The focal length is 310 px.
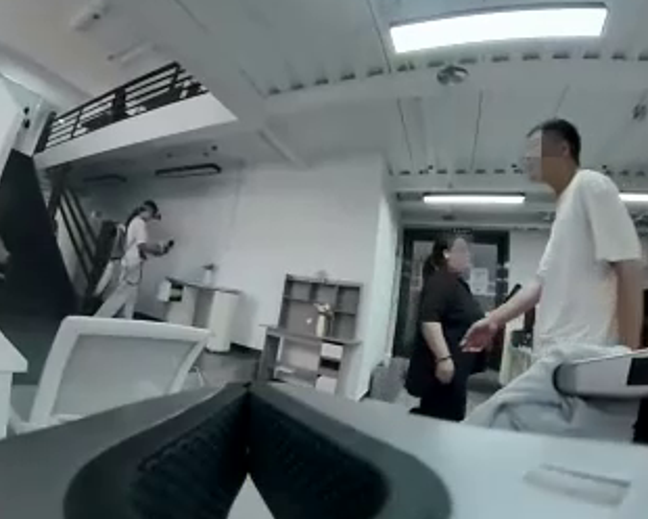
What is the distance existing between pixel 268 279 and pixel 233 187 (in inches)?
58.13

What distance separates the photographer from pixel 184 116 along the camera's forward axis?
3.04 meters

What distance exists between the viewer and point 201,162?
4.34m

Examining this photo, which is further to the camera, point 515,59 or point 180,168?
point 180,168

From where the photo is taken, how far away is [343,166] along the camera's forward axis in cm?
381.2

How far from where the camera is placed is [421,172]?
4.19 metres

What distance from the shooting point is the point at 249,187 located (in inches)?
164.45

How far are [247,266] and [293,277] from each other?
68.0cm

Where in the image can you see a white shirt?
(590, 266)

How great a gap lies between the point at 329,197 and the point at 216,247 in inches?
66.69

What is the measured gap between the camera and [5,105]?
2296 mm

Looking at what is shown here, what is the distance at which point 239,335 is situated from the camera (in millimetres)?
3797

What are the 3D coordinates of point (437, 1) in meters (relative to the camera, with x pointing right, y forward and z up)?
(0.808, 1.646, 1.596)

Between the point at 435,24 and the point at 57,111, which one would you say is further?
the point at 57,111

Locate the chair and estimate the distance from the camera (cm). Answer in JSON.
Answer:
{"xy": [109, 367], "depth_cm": 65.7}

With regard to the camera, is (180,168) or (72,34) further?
(72,34)

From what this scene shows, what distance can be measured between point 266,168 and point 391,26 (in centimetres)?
292.5

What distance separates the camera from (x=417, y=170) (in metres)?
4.14

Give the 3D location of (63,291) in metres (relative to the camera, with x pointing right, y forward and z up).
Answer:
(-3.182, 3.071, -0.477)
